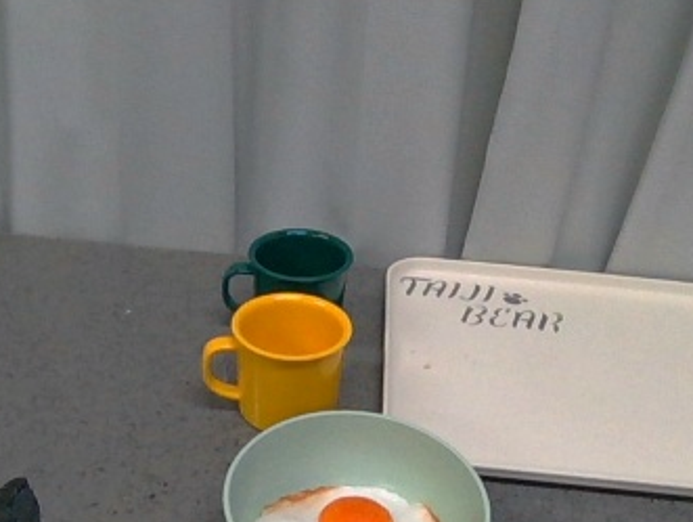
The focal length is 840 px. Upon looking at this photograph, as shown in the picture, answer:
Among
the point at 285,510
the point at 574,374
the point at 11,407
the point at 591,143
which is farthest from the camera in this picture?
the point at 591,143

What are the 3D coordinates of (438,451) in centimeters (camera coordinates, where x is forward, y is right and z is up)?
(45.5, 5.1, -10.5)

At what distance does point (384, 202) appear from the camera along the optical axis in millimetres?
730

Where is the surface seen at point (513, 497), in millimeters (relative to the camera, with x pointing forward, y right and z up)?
(506, 103, -146)

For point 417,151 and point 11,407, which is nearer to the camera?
point 11,407

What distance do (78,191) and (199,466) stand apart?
0.341 m

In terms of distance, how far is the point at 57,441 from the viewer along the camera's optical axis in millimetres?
514

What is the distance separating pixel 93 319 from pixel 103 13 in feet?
0.785

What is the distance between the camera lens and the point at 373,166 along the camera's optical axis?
714mm

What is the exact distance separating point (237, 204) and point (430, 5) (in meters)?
0.235

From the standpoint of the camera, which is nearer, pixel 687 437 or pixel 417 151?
pixel 687 437

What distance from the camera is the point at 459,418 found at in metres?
0.568

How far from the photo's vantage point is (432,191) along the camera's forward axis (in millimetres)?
721

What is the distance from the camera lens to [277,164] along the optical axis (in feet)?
2.394

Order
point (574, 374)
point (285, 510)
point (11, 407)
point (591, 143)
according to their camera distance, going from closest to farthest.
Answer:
point (285, 510) → point (11, 407) → point (574, 374) → point (591, 143)

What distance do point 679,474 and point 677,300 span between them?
0.241m

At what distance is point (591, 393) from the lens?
0.607 meters

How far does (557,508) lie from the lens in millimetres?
500

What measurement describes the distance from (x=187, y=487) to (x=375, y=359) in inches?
7.67

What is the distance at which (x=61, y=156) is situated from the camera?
731 millimetres

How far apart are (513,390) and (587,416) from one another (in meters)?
0.053

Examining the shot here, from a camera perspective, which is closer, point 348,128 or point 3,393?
point 3,393

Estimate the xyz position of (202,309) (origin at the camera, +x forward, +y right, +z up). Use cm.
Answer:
(67.4, -11.7, -4.0)
